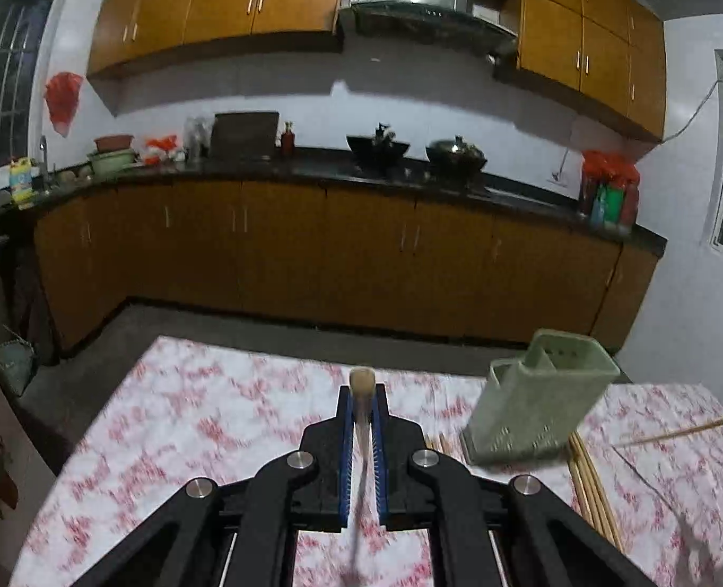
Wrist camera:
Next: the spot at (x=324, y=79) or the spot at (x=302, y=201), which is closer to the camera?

spot at (x=302, y=201)

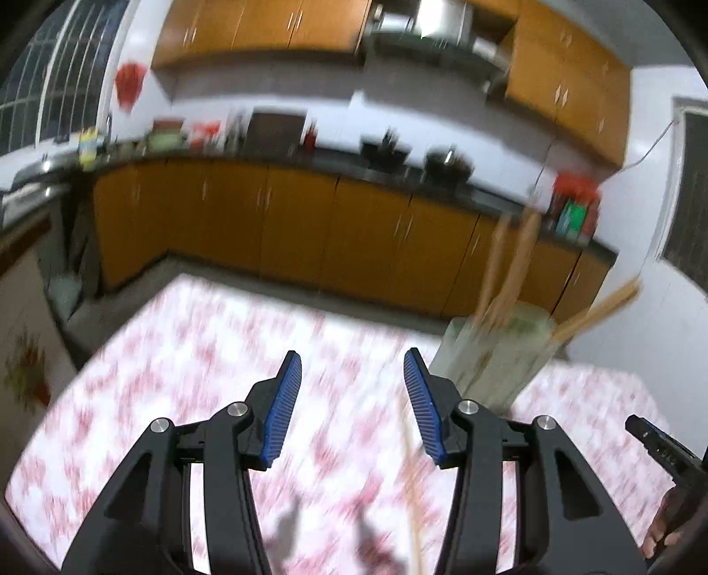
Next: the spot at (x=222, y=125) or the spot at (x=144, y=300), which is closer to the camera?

spot at (x=144, y=300)

